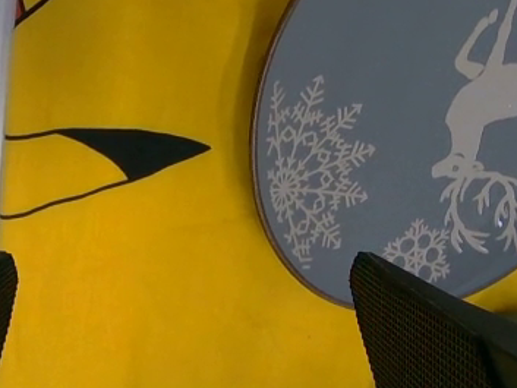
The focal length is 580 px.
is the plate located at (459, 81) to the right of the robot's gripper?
Yes
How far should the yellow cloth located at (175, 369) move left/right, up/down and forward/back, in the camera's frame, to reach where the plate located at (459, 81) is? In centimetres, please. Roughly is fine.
Right: 13 centimetres, up: 14 centimetres, back: 3 centimetres
